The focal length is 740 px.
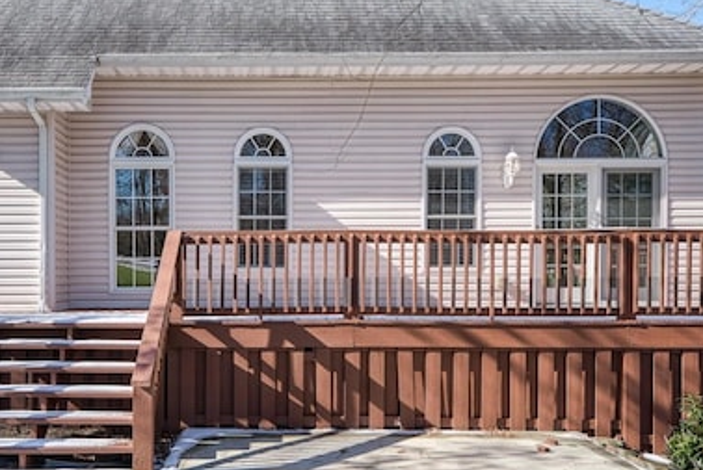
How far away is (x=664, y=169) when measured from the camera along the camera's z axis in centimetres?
995

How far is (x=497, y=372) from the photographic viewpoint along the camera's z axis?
7463 millimetres

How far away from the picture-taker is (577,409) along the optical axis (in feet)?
24.5

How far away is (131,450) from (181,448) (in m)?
0.91

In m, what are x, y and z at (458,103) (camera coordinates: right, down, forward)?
(1.33, -1.68, 9.77)

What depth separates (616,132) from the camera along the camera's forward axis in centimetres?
998

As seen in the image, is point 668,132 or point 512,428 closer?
point 512,428

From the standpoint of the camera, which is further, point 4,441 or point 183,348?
point 183,348

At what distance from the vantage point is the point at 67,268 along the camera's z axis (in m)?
9.12

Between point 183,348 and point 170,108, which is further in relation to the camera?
point 170,108

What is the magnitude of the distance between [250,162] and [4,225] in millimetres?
3120

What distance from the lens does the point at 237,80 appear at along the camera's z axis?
9.44m

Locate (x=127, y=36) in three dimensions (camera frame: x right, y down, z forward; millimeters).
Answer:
(-2819, -2501, 9155)

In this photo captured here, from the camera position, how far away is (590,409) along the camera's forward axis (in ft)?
24.9

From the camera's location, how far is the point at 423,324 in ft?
24.4

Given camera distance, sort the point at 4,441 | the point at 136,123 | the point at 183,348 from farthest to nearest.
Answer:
the point at 136,123
the point at 183,348
the point at 4,441

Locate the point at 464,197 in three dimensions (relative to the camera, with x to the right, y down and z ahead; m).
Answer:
(1.42, -0.47, 9.83)

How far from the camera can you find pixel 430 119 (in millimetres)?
9727

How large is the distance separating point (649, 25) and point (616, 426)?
535 centimetres

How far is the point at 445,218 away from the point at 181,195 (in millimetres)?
3411

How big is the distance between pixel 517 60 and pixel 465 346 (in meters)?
3.64

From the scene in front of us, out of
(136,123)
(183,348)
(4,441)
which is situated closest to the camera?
(4,441)

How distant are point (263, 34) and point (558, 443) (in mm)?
5849
